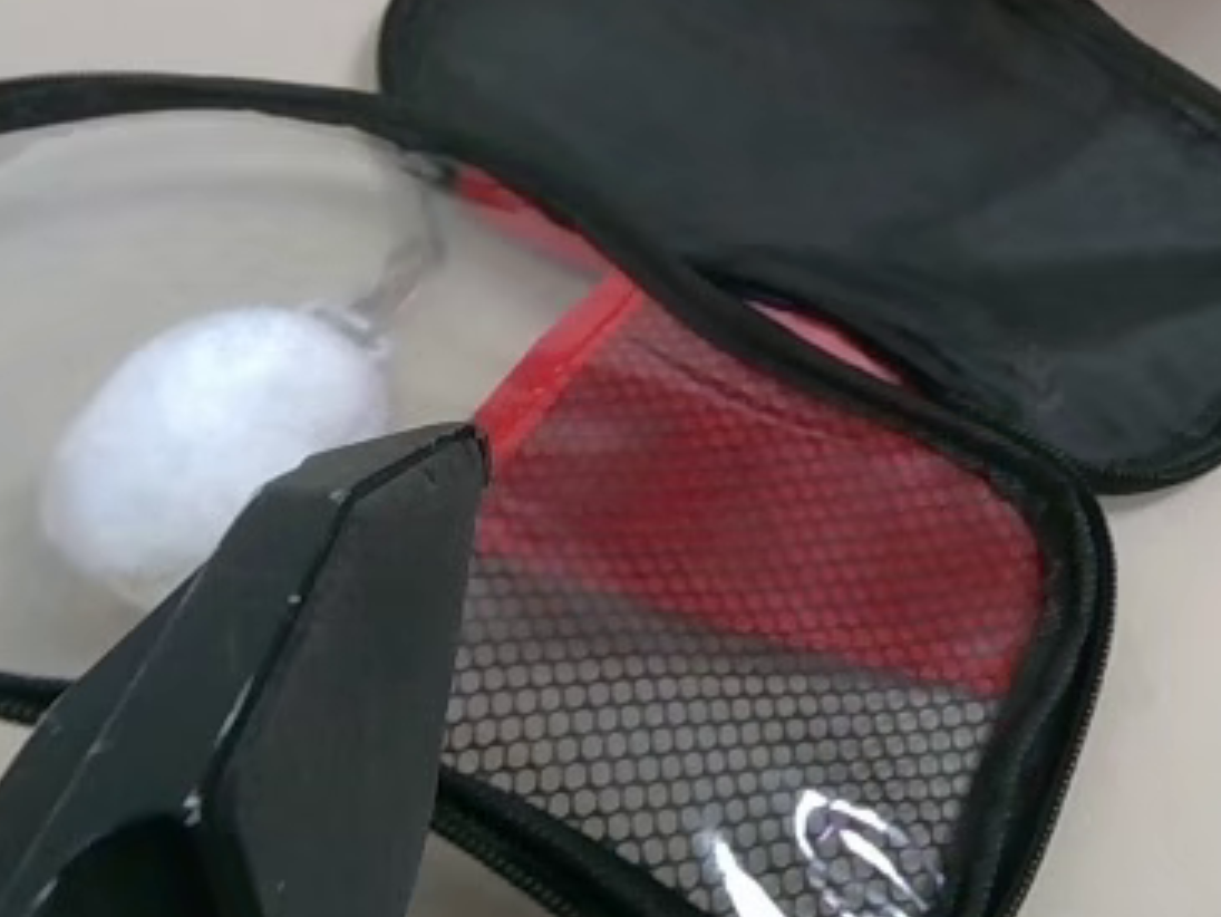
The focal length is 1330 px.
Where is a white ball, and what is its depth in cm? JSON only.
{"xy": [219, 403], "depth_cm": 20.3}
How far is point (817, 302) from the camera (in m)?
0.276
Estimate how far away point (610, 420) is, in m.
0.227
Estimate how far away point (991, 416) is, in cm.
24.0
